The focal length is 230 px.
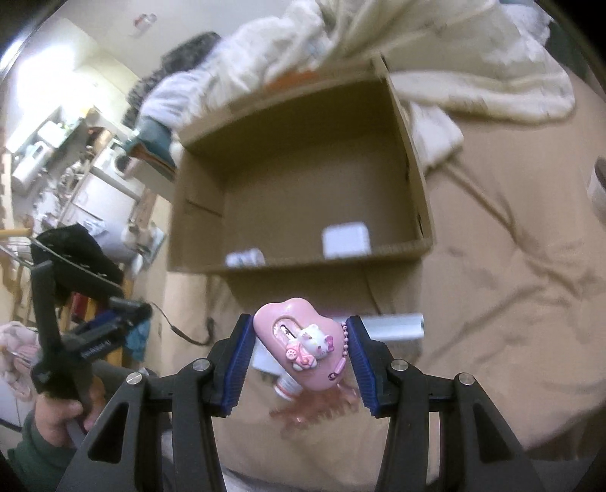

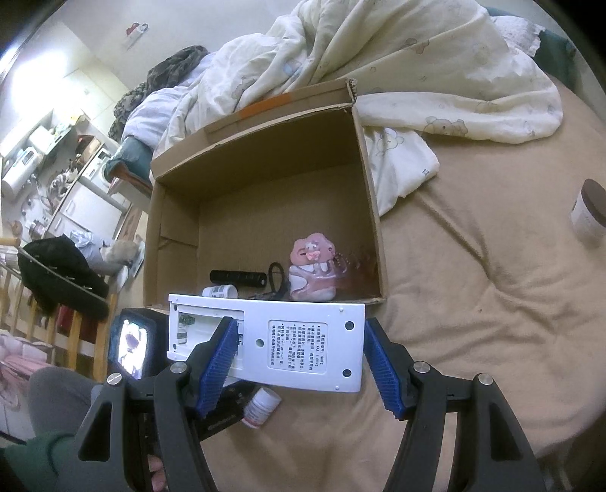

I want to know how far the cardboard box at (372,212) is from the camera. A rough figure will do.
7 in
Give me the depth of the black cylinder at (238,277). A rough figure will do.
12 in
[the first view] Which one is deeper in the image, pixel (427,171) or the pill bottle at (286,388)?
Pixel (427,171)
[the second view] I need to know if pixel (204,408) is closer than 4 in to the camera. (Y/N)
Y
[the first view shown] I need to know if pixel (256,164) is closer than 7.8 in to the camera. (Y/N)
N
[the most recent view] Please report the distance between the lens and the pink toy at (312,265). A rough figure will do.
10 in
